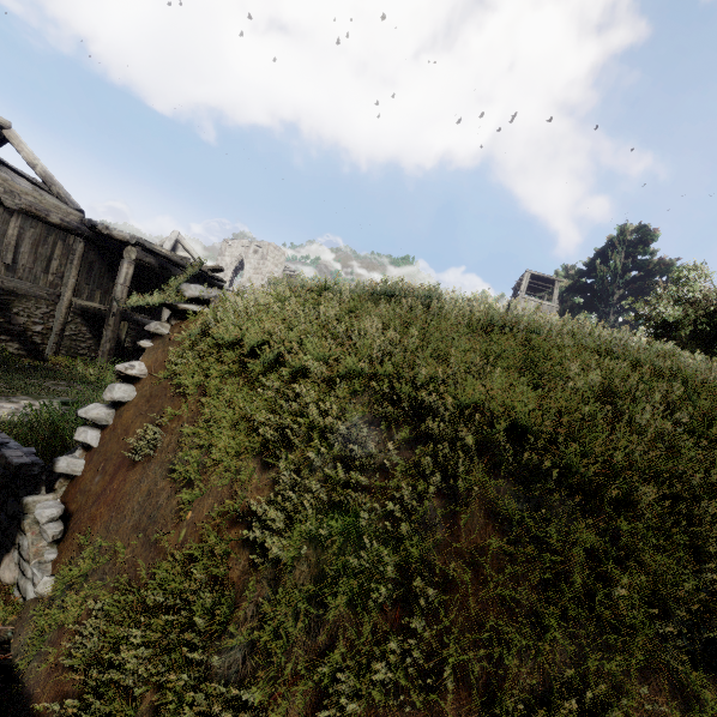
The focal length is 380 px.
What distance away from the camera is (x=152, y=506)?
2883mm

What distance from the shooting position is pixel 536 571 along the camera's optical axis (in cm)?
174

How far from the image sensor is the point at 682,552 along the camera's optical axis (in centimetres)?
158

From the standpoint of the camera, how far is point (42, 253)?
509 inches

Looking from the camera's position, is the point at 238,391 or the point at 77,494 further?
the point at 77,494

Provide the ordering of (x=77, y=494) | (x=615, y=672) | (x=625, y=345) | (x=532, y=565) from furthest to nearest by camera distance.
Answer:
(x=77, y=494), (x=625, y=345), (x=532, y=565), (x=615, y=672)

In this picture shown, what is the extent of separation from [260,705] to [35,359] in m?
15.5

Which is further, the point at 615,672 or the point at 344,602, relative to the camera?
the point at 344,602

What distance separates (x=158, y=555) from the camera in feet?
8.41

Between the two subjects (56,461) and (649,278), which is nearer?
(56,461)

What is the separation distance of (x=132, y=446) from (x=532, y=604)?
3.23 meters

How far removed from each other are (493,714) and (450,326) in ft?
7.74

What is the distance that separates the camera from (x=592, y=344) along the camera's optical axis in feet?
9.05

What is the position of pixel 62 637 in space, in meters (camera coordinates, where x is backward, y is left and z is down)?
(-2.58, 1.96, 1.86)

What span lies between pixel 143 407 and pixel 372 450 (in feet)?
8.54

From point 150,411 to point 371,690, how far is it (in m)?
3.05

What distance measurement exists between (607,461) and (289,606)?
1776 mm

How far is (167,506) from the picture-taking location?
2.80 meters

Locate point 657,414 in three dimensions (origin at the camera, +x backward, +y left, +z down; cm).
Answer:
(-212, -170, 32)

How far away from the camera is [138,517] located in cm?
290

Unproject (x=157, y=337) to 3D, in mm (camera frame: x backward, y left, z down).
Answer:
(-4152, 2134, -219)

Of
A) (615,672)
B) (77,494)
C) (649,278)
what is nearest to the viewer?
(615,672)

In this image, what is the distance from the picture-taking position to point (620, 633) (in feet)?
5.01
